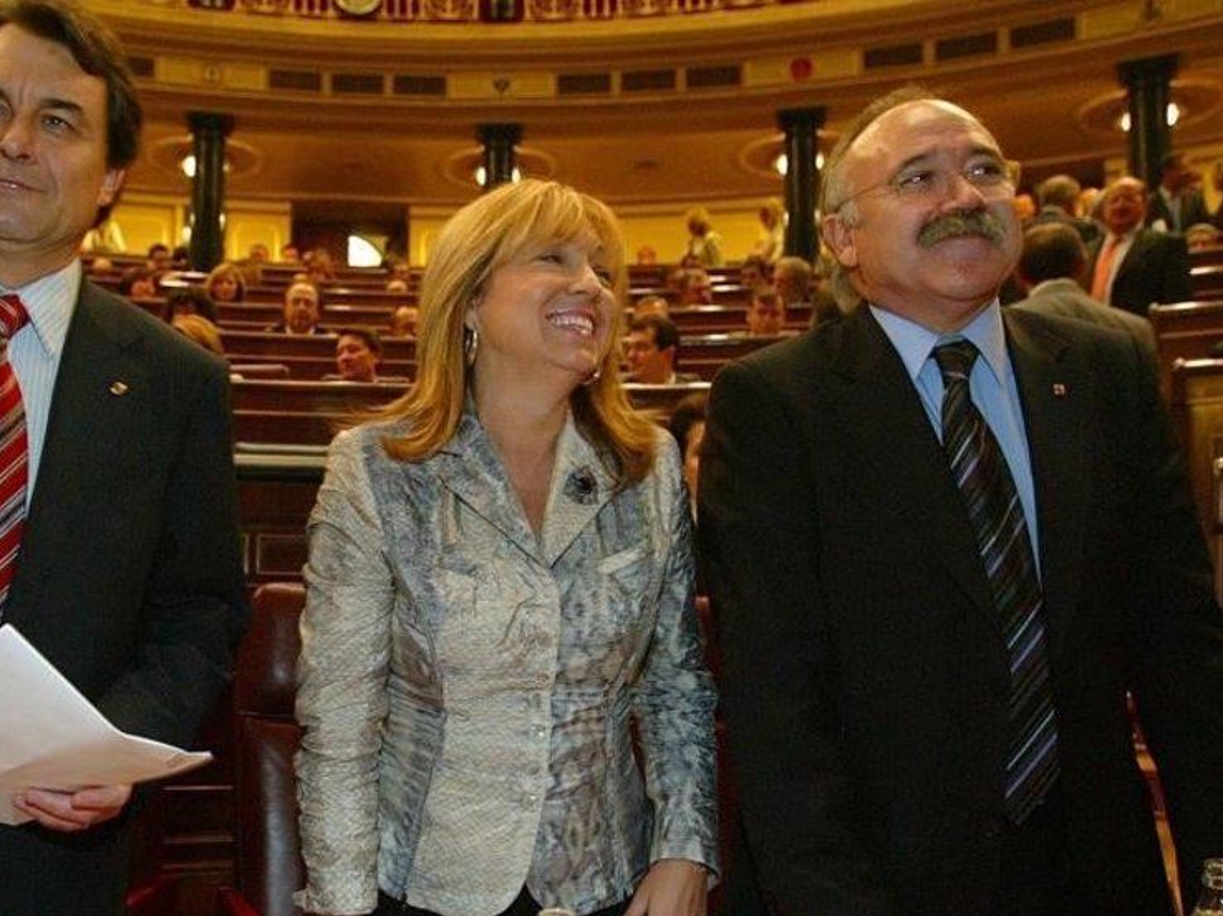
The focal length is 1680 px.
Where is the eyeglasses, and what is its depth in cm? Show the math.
Location: (945, 181)
Edges: (839, 201), (1016, 171)
Span in pixels = √((1016 - 839)² + (201 - 171)²) = 180 px
Physical span ≈ 16.9 cm
Depth = focal length · physical span / span in pixels = 1680 · 16.9 / 180 = 157.7 cm
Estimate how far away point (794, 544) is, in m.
1.524
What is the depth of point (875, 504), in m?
1.519
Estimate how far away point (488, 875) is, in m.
1.582
